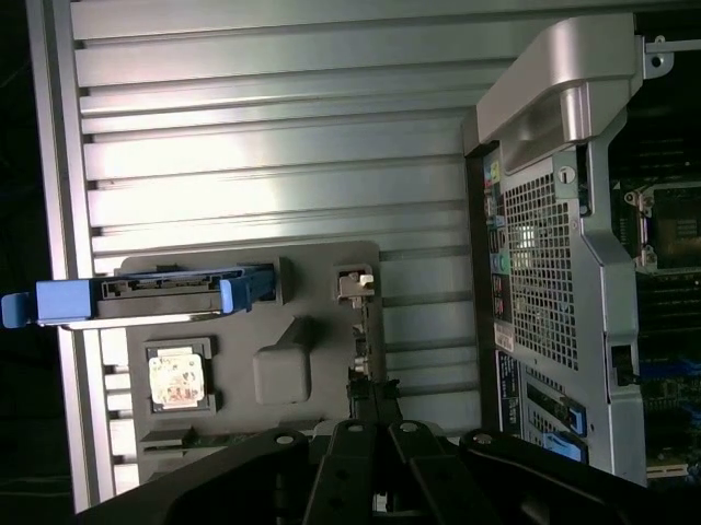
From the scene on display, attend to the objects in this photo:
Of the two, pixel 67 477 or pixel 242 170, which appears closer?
pixel 242 170

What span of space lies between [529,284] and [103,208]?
1.133ft

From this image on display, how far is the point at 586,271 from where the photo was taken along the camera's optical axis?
0.706 feet

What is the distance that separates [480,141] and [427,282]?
122 mm

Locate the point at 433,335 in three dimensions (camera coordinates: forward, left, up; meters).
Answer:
(0.370, -0.072, -0.058)

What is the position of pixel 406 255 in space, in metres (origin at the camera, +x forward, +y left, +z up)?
(0.368, -0.049, 0.011)

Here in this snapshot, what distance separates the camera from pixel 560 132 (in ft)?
0.73

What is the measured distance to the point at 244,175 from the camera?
36.6cm

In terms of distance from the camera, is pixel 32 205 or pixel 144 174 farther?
pixel 32 205

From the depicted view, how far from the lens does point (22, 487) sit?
1195 millimetres

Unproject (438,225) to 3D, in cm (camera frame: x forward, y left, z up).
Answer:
(36.7, -7.6, 3.6)

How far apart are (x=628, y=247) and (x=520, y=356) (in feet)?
0.47

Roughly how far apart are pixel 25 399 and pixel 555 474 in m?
1.48

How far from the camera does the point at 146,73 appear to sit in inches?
14.32

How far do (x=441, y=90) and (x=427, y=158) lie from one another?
0.06 meters

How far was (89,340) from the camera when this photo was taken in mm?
367

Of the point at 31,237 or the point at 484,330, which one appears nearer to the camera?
the point at 484,330

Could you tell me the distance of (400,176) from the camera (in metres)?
0.37

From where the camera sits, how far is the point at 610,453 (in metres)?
0.21

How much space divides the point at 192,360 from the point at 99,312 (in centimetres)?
14.3

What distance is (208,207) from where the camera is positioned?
0.37 metres
